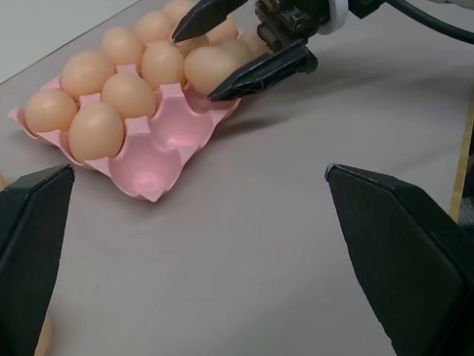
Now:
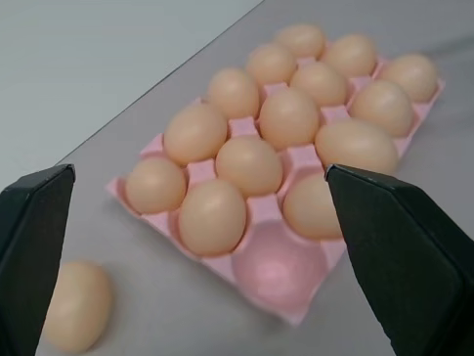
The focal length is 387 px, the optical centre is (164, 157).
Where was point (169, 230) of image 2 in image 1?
[60, 143]
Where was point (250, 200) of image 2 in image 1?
[127, 120]
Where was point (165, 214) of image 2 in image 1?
[57, 131]
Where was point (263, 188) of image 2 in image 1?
[138, 112]
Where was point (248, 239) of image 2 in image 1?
[124, 149]
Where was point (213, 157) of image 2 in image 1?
[100, 91]
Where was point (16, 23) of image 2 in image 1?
out of view
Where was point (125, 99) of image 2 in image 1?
[32, 56]
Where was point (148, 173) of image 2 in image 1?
[44, 99]
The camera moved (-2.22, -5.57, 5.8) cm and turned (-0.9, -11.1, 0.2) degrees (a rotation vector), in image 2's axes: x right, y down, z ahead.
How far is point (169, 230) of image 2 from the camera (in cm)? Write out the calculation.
Same point in image 1: (60, 143)
Lens distortion: small
Without the rotation = (60, 143) rotated by (0.9, 11.1, -0.2) degrees = (137, 138)
Disparity in y = 138 - 230 = -92 px
Pixels from centre = 138 - 157 = -19 px
Depth = (focal length * move down - pixels from centre * move ahead) / disparity = (387 * (-5.57) - (-19) * 5.8) / (-92) = (-2155.59 - (-110.2)) / (-92) = -2045.39 / (-92) = 22.2 cm
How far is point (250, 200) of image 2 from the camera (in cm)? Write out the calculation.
Same point in image 1: (127, 120)
Lens distortion: small
Without the rotation = (127, 120) rotated by (0.9, 11.1, -0.2) degrees = (202, 114)
Disparity in y = 114 - 200 = -86 px
Pixels from centre = 114 - 157 = -43 px
Depth = (focal length * move down - pixels from centre * move ahead) / disparity = (387 * (-5.57) - (-43) * 5.8) / (-86) = (-2155.59 - (-249.4)) / (-86) = -1906.19 / (-86) = 22.2 cm
